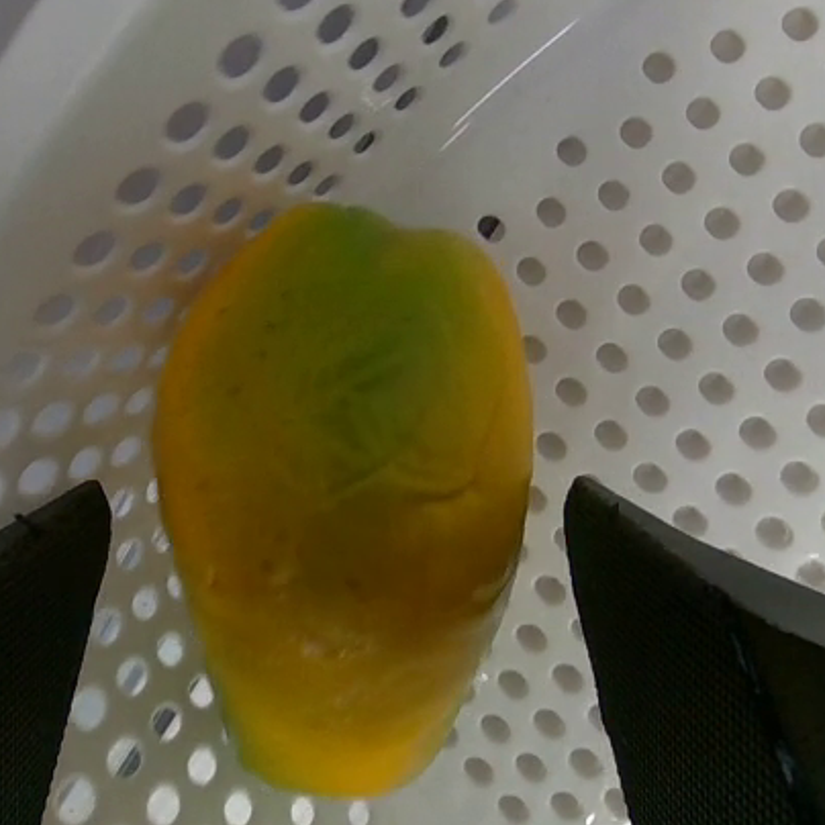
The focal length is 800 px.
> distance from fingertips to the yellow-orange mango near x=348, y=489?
From the end effector fingertips to the yellow-orange mango near x=348, y=489 it is 0.04 m.
